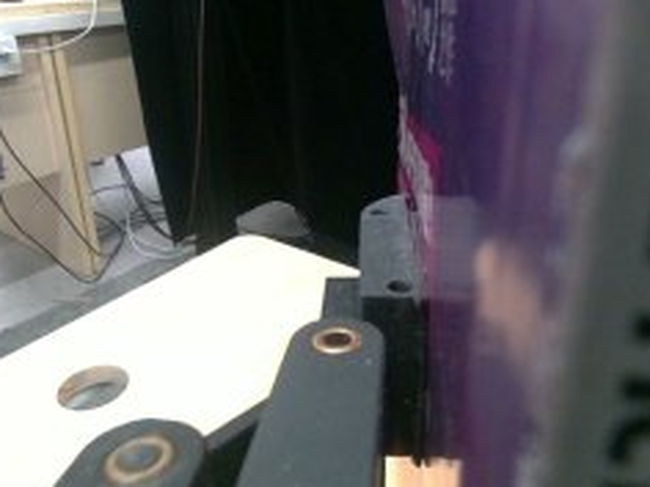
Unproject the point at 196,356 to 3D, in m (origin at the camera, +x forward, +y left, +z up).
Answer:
(0.485, 0.099, -0.088)

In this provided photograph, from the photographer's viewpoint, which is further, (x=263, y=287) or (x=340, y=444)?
(x=263, y=287)

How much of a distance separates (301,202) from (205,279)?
1.22m

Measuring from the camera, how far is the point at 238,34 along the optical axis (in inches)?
58.17

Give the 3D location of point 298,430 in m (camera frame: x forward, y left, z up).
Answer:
(0.065, 0.003, -0.020)

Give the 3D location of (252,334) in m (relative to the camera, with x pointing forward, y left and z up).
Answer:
(0.509, 0.060, -0.075)

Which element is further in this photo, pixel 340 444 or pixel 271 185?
pixel 271 185

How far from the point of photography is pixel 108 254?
188.8 centimetres

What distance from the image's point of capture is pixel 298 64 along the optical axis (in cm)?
158.5

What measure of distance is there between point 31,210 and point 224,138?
580 mm

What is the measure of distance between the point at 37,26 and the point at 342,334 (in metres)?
1.60

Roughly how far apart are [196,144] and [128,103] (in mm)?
318

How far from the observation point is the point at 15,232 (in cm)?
194.1

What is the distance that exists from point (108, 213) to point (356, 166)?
37.03 inches

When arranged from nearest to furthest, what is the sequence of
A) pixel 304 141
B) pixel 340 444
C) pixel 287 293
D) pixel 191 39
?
pixel 340 444, pixel 287 293, pixel 191 39, pixel 304 141

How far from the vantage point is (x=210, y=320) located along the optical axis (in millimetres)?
526

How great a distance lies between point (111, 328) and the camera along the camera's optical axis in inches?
20.44

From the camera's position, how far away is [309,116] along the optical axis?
1.64 m

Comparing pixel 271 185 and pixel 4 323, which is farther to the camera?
pixel 271 185

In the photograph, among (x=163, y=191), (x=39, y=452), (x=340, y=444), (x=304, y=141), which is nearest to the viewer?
(x=340, y=444)

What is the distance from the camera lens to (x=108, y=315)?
53.8 cm

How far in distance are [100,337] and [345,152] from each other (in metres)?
1.17

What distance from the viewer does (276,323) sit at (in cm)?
52.1
